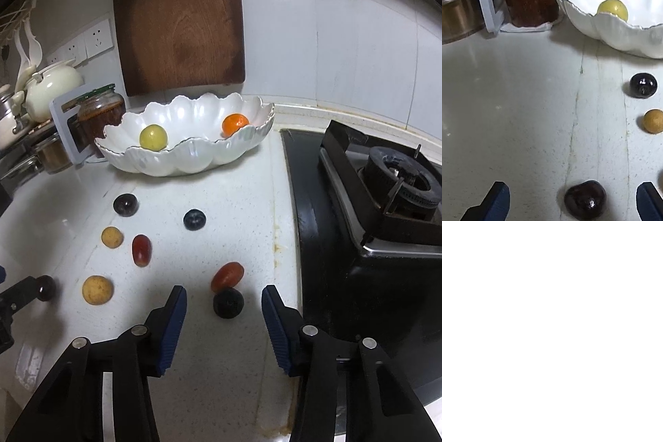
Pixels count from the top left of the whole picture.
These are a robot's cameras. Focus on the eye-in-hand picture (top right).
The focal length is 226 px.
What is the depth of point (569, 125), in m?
0.206
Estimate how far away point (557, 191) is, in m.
0.165
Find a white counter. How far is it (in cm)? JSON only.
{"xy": [465, 134], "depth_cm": 20.4}
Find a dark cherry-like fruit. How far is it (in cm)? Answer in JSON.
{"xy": [586, 200], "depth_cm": 13.8}
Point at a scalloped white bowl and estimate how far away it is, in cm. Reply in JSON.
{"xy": [648, 39], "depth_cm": 21.5}
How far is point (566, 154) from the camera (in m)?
0.186
